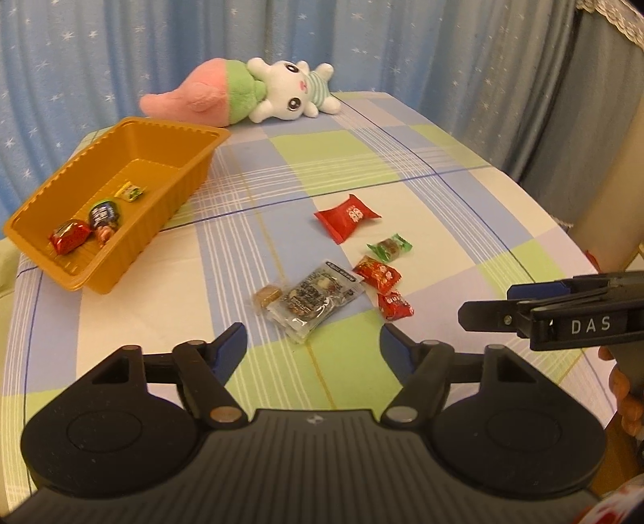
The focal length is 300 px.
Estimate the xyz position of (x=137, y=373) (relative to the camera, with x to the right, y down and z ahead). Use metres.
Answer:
(-0.051, 0.034, 0.071)

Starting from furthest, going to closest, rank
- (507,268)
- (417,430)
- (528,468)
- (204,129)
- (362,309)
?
(204,129)
(507,268)
(362,309)
(417,430)
(528,468)

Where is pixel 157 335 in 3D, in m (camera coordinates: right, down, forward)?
(-0.141, 0.071, 0.237)

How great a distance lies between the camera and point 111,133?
0.35 metres

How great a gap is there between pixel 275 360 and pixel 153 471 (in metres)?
0.20

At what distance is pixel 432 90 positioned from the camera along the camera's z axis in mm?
863

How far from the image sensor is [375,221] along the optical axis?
0.36m

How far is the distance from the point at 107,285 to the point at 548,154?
1.52 metres

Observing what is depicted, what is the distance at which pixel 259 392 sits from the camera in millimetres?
214

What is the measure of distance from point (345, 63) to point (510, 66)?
31.04 inches

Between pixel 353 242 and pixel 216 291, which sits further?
pixel 353 242

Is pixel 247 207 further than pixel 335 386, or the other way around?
pixel 247 207

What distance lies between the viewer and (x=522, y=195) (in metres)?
0.43

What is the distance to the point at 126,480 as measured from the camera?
0.113 ft

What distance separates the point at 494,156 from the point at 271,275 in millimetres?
1312

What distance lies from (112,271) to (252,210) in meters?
0.18

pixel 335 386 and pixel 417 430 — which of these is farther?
pixel 335 386

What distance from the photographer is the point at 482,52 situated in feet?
2.60

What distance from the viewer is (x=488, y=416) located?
53 millimetres

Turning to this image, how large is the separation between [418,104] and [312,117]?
0.58 metres

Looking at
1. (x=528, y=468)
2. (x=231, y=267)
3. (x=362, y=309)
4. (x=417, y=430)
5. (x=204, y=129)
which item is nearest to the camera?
(x=528, y=468)

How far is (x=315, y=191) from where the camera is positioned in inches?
15.23

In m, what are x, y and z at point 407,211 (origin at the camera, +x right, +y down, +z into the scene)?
(0.120, -0.057, 0.374)
